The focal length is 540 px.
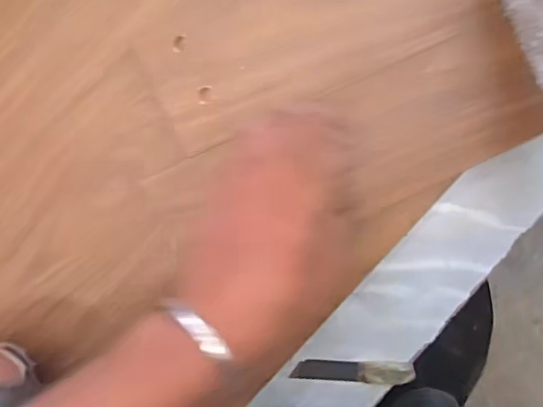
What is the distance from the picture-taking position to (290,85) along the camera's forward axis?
0.405 m

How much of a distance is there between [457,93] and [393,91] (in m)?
0.050

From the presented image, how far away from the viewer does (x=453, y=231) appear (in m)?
0.451

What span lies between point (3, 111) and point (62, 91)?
47 mm

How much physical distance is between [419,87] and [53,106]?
0.930ft

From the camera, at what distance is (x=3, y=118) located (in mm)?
449

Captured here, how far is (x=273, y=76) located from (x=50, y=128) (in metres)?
0.178

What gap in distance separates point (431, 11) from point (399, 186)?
141 mm

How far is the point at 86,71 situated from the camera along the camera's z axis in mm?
432

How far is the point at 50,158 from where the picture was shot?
1.482 feet

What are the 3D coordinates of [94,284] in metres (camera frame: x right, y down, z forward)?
(-0.134, 0.061, 0.468)

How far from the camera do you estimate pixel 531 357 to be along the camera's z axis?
593 mm

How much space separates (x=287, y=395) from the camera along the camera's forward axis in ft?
1.619

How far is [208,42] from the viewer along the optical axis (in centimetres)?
40.9

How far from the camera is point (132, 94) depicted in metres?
0.426

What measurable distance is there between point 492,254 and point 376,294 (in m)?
0.107

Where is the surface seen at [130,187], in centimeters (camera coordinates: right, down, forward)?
(-10.5, -1.6, 44.6)

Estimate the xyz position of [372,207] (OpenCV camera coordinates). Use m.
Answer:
(0.084, 0.002, 0.430)
